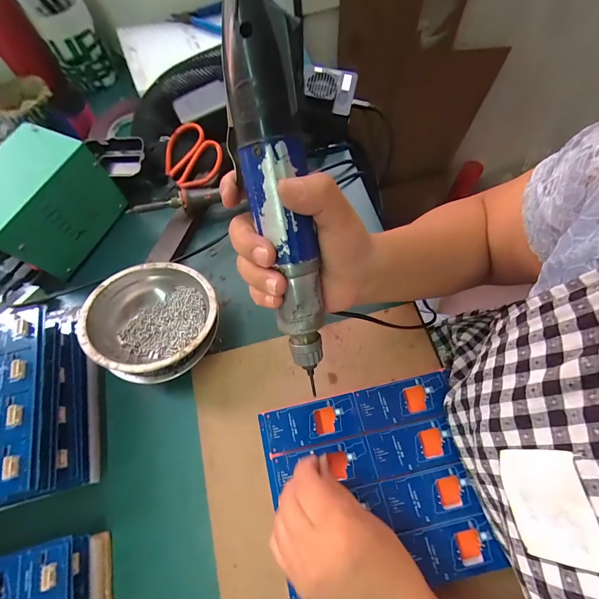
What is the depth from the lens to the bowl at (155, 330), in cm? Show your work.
Edge pixels: (76, 324), (218, 324)
Actual span across the view ≈ 15.0 cm
Apparent span = 218 − 76 = 142 px
Focal length ≈ 300 px
Depth = focal length × actual span ÷ apparent span = 300 × 15.0 ÷ 142 = 31.7 cm
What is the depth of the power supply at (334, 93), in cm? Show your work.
Edge pixels: (304, 86), (354, 95)
Actual span across the view ≈ 6.6 cm
Apparent span = √((354 − 304)² + (95 − 86)²) = 51 px
Depth = focal length × actual span ÷ apparent span = 300 × 6.6 ÷ 51 = 38.8 cm
